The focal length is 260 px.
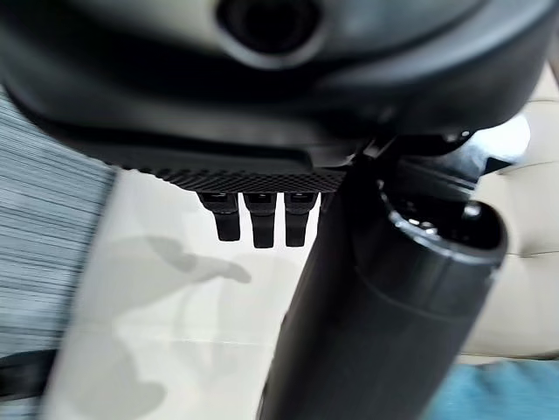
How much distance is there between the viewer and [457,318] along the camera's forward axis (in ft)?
0.202

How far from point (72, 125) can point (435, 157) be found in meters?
0.081

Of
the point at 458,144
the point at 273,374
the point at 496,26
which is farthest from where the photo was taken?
the point at 273,374

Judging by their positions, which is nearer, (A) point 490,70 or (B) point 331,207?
(A) point 490,70

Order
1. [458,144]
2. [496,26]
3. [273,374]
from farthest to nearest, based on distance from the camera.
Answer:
[273,374]
[458,144]
[496,26]

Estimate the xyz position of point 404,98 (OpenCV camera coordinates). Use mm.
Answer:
(21, -23, 50)

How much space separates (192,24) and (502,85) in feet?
0.182

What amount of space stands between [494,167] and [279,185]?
0.059m

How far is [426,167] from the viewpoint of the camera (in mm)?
65

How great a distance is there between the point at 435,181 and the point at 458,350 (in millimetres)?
45

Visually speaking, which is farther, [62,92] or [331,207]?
[331,207]

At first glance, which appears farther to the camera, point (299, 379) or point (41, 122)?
point (299, 379)

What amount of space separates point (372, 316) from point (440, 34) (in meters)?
0.058

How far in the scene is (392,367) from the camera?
6.9 centimetres

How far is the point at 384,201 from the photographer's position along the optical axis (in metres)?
0.061

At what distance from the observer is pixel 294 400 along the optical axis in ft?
0.270

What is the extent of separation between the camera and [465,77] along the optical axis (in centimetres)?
4.7

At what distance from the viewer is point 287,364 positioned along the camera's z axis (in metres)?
0.087

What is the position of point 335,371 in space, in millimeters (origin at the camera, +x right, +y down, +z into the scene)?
(12, 43, 75)

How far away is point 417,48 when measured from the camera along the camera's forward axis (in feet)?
0.147

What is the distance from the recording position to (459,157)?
2.52 inches

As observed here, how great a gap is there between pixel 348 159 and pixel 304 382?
6.7 cm

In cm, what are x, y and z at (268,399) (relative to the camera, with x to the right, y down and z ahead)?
(-0.8, 6.3, 9.3)
